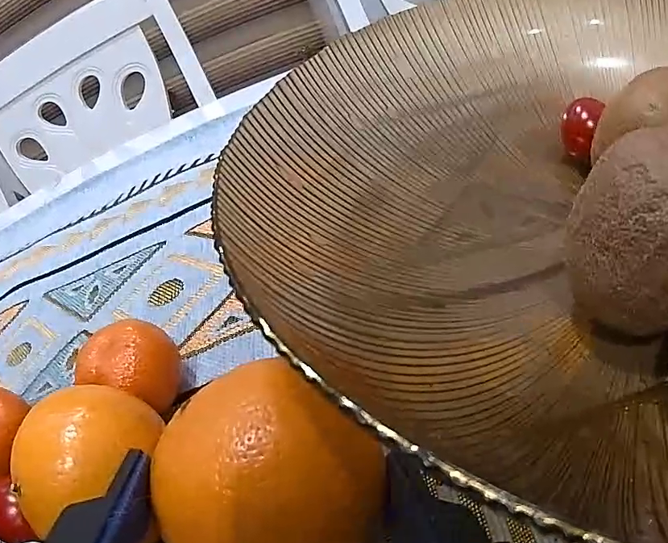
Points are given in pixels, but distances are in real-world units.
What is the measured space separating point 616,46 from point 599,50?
10 mm

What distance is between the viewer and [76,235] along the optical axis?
30.9 centimetres

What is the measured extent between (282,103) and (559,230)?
117mm

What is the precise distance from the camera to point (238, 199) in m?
0.136

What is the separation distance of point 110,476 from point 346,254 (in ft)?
0.330

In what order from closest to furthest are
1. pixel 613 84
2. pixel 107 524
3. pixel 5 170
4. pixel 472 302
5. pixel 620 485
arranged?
pixel 107 524 → pixel 620 485 → pixel 472 302 → pixel 613 84 → pixel 5 170

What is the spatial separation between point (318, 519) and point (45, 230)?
1.218ft

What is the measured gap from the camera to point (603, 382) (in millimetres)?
129

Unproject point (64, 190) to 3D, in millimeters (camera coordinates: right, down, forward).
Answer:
(-277, -93, 463)

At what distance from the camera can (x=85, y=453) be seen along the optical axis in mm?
108

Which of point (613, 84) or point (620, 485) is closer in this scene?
point (620, 485)

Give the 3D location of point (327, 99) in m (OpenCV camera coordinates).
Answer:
(-0.001, -0.071, 0.198)

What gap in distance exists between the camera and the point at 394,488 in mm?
101

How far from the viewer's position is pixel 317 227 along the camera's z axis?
16.5 cm

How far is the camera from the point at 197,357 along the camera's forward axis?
0.190 m

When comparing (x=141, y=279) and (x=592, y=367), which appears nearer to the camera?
(x=592, y=367)

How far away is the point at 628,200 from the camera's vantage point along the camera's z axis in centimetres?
11.9

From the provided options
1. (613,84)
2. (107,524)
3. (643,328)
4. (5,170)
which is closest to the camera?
(107,524)

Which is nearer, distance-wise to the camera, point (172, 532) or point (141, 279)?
point (172, 532)

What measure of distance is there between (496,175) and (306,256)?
112mm

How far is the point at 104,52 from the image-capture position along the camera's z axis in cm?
57.7

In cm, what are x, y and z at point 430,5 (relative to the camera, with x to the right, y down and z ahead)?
(5.1, -13.2, 21.8)

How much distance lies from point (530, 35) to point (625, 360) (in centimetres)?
17.1
